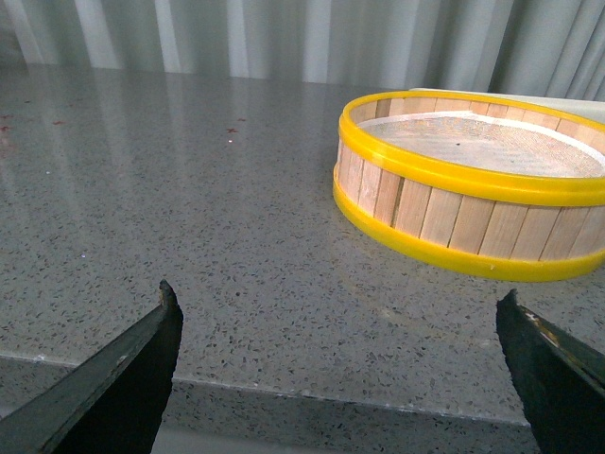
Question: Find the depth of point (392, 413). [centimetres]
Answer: 15.5

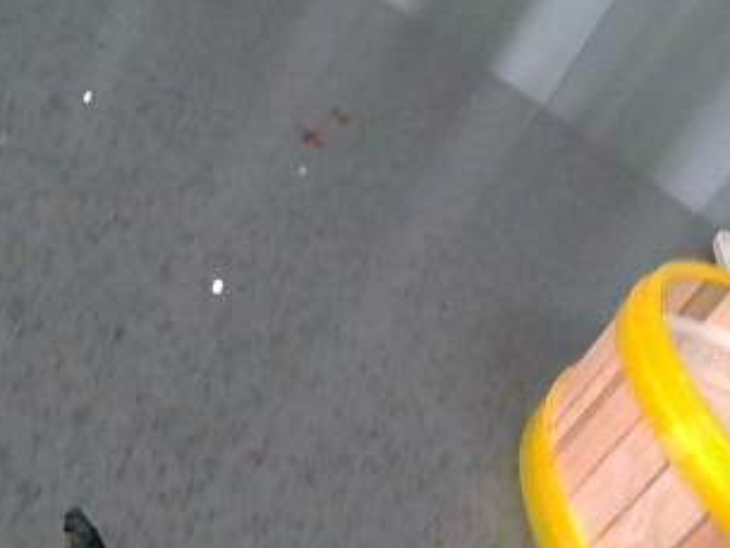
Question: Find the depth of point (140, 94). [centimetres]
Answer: 39.3

